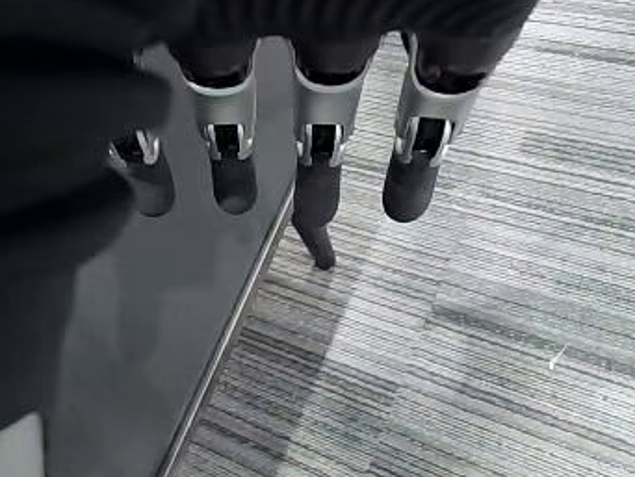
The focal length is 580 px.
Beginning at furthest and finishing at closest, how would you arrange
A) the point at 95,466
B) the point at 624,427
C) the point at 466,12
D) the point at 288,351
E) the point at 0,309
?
the point at 288,351 > the point at 624,427 > the point at 95,466 > the point at 466,12 > the point at 0,309

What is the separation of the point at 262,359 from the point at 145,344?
33.4 cm

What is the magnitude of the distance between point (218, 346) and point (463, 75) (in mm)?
324

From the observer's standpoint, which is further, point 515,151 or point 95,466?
point 515,151

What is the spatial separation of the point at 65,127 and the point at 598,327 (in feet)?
2.030

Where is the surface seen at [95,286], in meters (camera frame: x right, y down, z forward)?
(-0.108, 0.023, 0.279)

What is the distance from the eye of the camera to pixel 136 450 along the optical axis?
343mm

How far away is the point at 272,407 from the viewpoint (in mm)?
623

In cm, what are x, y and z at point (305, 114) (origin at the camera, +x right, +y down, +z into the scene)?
(-0.4, -3.1, 15.8)

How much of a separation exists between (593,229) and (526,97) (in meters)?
0.176

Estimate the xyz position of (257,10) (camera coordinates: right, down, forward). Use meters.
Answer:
(-0.008, -0.029, 0.084)

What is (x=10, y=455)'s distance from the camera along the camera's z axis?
0.200 ft

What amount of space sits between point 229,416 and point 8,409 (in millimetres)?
600

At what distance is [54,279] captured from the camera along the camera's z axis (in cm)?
6.5

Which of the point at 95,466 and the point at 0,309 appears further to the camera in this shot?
the point at 95,466

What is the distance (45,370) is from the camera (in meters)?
0.066

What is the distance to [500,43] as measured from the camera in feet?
0.339

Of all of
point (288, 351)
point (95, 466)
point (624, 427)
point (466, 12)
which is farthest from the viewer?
point (288, 351)

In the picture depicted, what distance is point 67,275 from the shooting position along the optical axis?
2.70 inches

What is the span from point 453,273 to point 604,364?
169mm

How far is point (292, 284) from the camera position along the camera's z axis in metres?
0.684

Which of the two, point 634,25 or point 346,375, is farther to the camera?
point 634,25

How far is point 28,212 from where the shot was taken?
0.198ft
